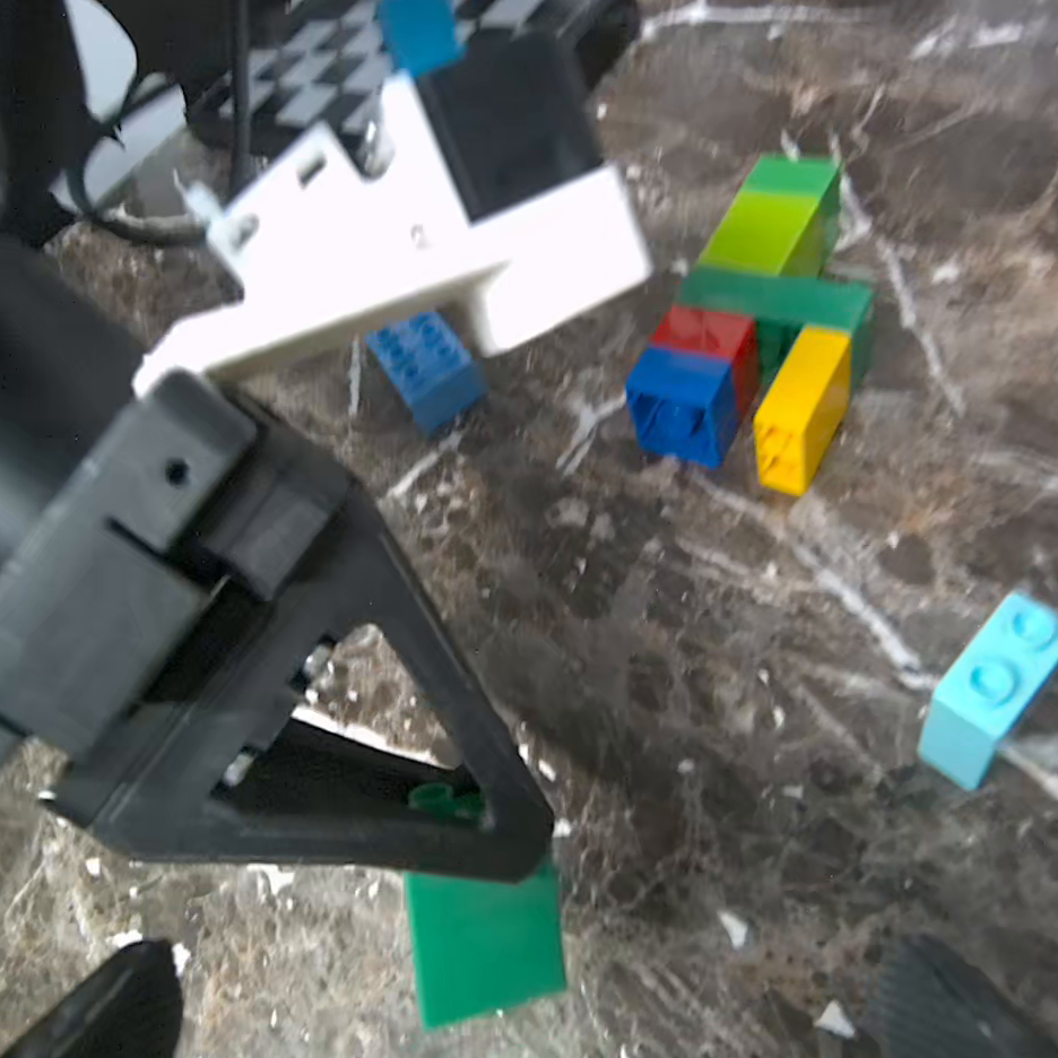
### In the image, which direction should the narrow yellow brick at (801, 409) be nudged to increase its distance from the blue brick at (990, 686), right or left?
A. right
B. left
B

### Sliding a ruler held flat across the picture from its top edge downward, which of the blue brick at (990, 686) or the green brick at (485, 927) does the ruler reach first?
A. the green brick
B. the blue brick
B

### To make space for a caption beside the green brick at (485, 927), away from the blue brick at (990, 686), should the image be padded on the right or left edge?
A. left
B. right
A

### From the camera's angle, does the narrow yellow brick at (801, 409) head right if it's pushed away from the green brick at (485, 927)?
A. yes
B. no
A

### When painting this scene from back to front, would the green brick at (485, 927) be painted before the narrow yellow brick at (801, 409)?
A. no
B. yes
A

### Rotate this image 180 degrees: would the blue brick at (990, 686) then appear lower than the green brick at (485, 927)?
A. no
B. yes
B

